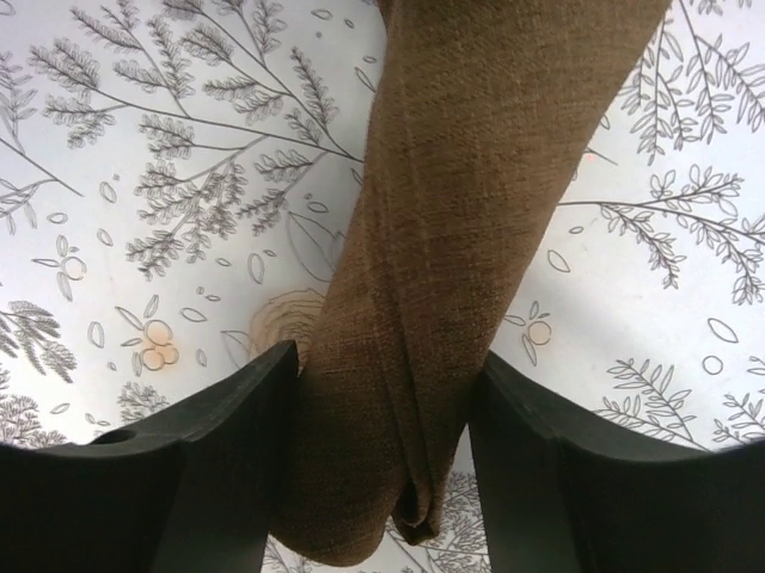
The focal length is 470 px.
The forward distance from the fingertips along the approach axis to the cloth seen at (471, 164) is 1.1 cm.
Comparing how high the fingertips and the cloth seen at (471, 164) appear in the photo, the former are lower.
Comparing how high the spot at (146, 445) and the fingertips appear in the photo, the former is lower.
